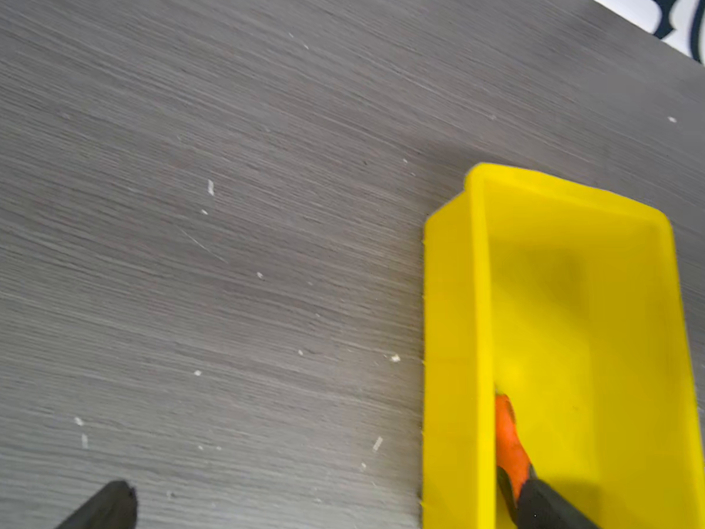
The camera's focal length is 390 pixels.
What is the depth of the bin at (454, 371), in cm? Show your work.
Actual size ≈ 17.8 cm
Edge pixels: (424, 397), (692, 373)
Size in the image = sqrt((692 - 424)^2 + (397 - 373)^2) = 269 px
Distance from the camera = focal length * actual size / size in the image = 390 * 17.8 / 269 = 25.8 cm
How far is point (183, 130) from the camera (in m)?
0.287
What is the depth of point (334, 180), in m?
0.313
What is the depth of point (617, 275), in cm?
31.2
